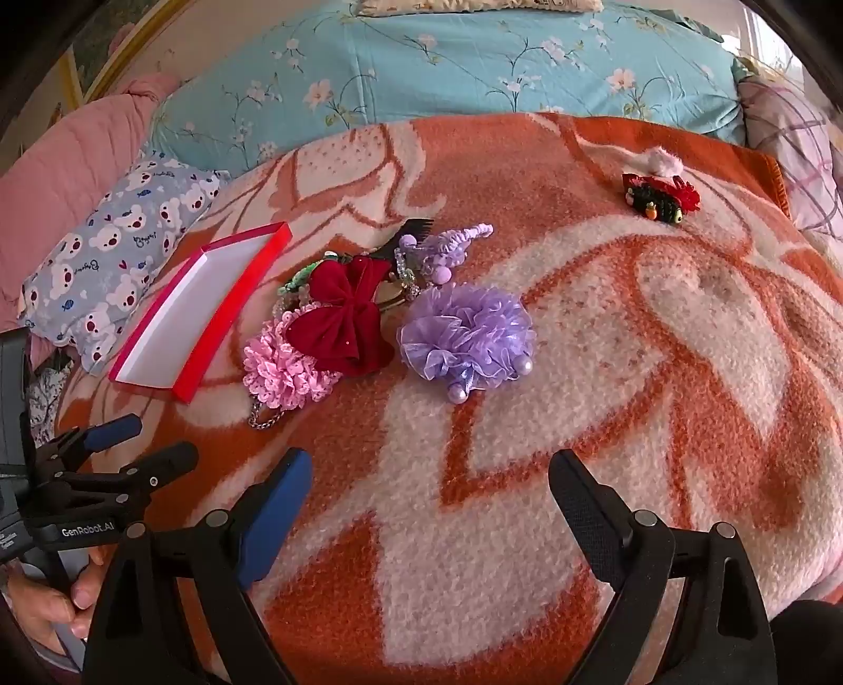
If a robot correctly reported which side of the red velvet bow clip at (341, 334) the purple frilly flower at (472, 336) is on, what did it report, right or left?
Right.

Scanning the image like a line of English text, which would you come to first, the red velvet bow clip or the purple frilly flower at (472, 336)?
The red velvet bow clip.

